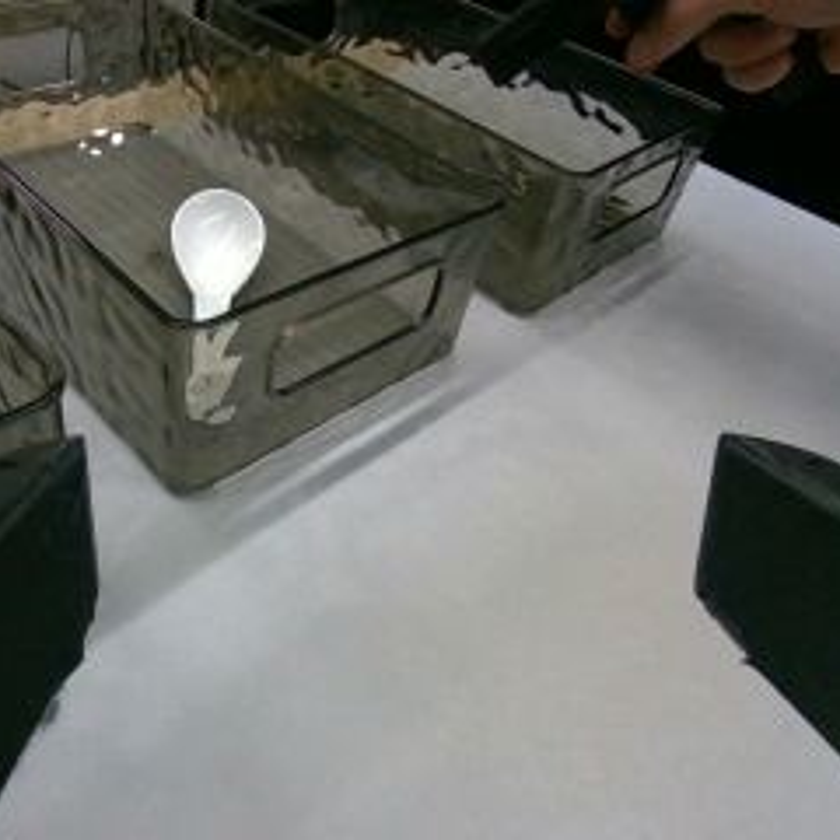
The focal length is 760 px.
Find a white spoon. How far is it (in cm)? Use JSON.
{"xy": [218, 232], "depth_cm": 34.7}
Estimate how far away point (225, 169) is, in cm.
41.5
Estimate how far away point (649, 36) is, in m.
0.31
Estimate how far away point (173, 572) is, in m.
0.24
